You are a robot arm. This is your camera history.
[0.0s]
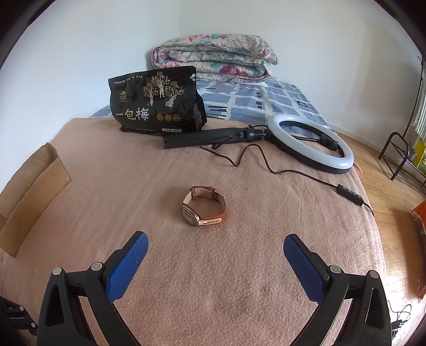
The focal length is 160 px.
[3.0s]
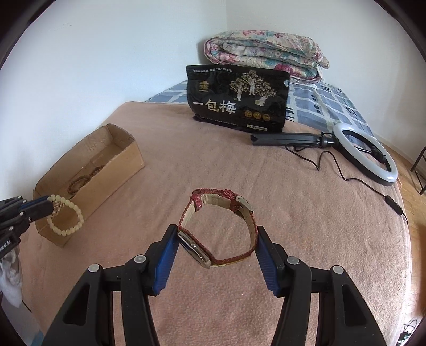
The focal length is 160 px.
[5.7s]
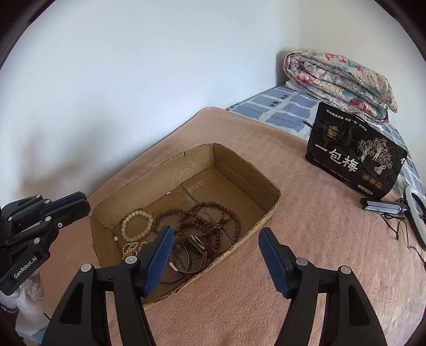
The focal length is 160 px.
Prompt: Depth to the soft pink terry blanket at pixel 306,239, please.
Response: Roughly 0.228 metres.

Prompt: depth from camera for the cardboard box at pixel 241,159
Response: Roughly 0.267 metres.

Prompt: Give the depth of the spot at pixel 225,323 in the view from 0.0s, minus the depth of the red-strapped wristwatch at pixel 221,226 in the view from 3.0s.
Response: -0.098 metres.

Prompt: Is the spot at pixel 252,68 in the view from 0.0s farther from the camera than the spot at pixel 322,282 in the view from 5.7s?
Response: Yes.

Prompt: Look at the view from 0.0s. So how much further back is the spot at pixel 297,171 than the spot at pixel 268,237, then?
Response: Roughly 0.086 metres.

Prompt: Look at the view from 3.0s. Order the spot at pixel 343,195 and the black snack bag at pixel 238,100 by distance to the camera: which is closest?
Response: The spot at pixel 343,195.

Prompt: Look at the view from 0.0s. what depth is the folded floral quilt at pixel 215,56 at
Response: Roughly 0.724 metres.

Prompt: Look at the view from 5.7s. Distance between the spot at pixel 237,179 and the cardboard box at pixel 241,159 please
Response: Roughly 0.045 metres.

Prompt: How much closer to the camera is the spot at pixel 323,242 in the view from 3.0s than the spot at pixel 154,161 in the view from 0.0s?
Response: 0.101 metres.

